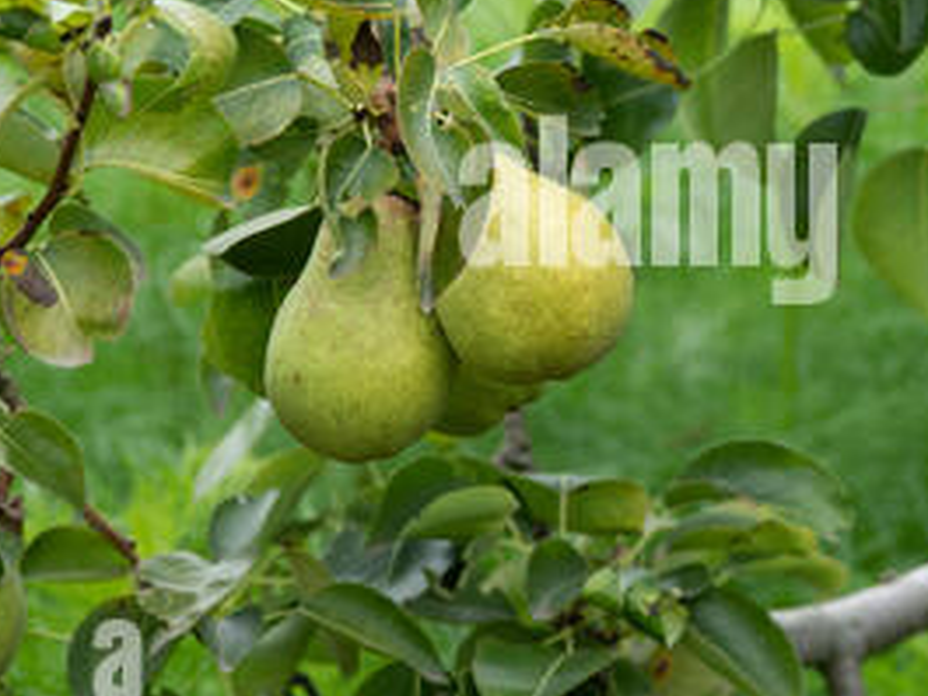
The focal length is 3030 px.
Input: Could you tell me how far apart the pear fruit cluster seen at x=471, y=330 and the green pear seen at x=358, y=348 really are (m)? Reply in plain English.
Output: Close to 0.036 m.
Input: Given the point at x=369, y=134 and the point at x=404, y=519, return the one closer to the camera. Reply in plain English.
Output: The closer one is the point at x=369, y=134.
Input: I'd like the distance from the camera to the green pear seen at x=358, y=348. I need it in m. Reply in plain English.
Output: It's 0.961 m away.
